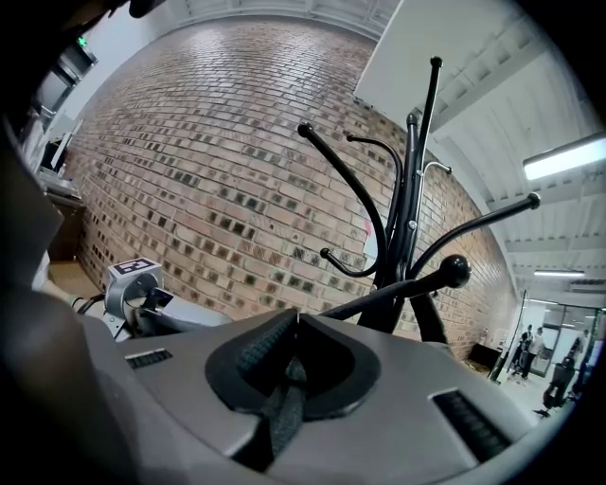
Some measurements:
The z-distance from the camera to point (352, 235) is 646 millimeters.
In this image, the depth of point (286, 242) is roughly 606 millimeters.
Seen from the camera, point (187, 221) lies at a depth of 553 millimeters.
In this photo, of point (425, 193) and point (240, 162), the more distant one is point (425, 193).
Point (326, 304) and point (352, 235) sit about 342 millimeters from each other.
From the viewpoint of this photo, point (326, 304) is 612 millimeters away.
